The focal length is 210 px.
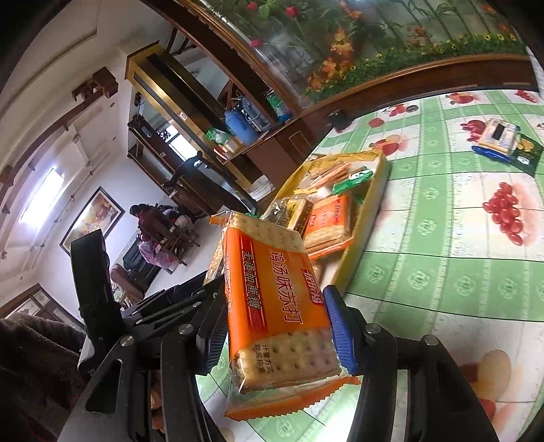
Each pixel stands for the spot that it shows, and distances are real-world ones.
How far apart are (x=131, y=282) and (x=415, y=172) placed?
4724 millimetres

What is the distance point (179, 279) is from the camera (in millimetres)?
2852

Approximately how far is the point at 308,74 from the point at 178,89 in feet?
4.791

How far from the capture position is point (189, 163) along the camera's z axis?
103.2cm

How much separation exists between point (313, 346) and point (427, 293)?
144mm

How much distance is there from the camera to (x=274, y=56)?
1.073m

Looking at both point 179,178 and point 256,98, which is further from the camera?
point 256,98

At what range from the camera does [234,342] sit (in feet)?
0.255

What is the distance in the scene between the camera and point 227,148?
189.9 centimetres

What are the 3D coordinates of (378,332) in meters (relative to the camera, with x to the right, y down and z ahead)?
(0.040, 0.039, 0.069)

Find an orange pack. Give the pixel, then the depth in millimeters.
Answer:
(278, 306), 96 millimeters

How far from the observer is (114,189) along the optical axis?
144.36 inches

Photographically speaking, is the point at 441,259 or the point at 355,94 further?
the point at 355,94

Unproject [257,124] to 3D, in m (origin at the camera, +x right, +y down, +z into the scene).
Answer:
(-0.171, -0.931, 1.613)

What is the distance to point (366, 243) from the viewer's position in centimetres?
24.9

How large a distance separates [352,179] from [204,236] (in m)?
3.317

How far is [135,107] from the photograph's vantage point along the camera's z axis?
91.91 inches

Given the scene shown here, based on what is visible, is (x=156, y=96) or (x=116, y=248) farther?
(x=116, y=248)
